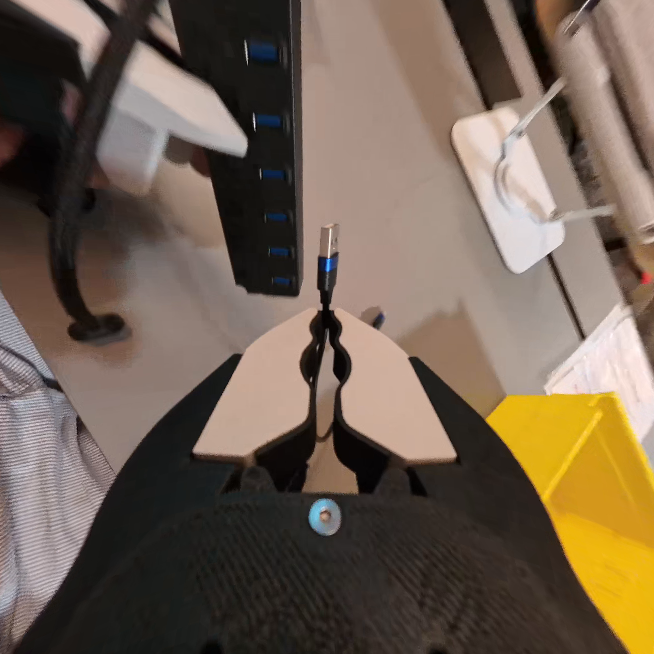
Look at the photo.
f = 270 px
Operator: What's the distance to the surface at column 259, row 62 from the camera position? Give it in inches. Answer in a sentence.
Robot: The surface at column 259, row 62 sits 4.3 inches from the camera.
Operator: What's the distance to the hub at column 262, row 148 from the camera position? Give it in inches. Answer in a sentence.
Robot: The hub at column 262, row 148 sits 5.1 inches from the camera.
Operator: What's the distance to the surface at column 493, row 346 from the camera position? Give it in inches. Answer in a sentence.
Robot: The surface at column 493, row 346 sits 14.0 inches from the camera.
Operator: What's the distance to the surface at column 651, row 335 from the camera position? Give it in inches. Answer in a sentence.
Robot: The surface at column 651, row 335 sits 83.6 inches from the camera.
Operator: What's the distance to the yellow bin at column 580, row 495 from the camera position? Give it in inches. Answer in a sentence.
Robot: The yellow bin at column 580, row 495 sits 13.4 inches from the camera.
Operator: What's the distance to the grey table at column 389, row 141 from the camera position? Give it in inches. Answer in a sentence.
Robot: The grey table at column 389, row 141 sits 12.7 inches from the camera.
